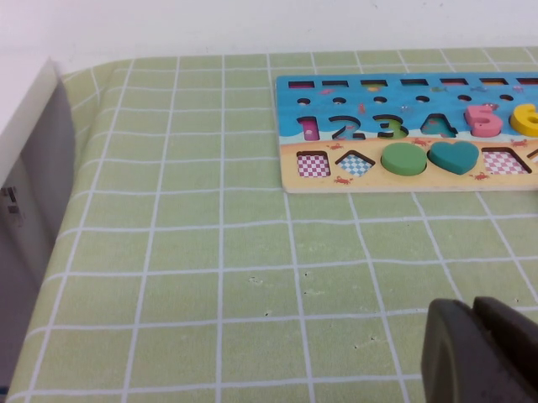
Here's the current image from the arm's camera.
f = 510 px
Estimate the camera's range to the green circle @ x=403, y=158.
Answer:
~0.39 m.
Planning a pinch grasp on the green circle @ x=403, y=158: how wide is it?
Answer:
~0.03 m.
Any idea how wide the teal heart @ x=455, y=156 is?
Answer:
~0.03 m.
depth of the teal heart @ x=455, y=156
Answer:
~0.39 m.
